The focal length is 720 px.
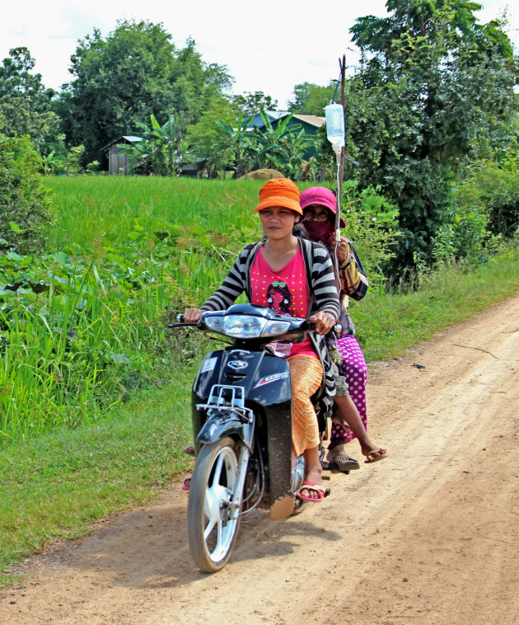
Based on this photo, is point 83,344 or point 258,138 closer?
point 83,344

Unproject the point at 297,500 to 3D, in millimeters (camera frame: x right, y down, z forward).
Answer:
(198, 969, 3711)

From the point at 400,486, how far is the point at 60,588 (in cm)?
210

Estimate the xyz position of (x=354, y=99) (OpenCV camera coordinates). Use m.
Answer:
(1.63, -3.64, 12.26)

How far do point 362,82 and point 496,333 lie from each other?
6024 millimetres

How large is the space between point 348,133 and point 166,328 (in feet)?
20.6

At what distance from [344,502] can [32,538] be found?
1.72m

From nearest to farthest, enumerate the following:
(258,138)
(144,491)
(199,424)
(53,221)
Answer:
(199,424) → (144,491) → (53,221) → (258,138)

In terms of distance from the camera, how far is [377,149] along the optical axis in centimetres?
1232

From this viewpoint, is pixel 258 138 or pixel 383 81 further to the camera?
pixel 258 138

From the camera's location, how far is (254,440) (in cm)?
343

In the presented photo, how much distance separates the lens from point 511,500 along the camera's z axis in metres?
4.04

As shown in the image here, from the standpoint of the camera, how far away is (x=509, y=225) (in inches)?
635

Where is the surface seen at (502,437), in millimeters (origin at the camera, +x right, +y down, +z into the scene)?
(1736, 893, 5137)

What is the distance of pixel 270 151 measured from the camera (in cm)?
3522

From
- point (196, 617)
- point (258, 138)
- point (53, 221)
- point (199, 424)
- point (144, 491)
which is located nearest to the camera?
point (196, 617)

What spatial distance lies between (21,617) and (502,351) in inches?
233

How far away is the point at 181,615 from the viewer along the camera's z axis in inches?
114

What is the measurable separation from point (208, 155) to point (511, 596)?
4409cm

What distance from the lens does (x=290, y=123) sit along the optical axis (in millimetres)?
51344

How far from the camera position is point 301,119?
51250 mm

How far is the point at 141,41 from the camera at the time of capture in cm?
5775
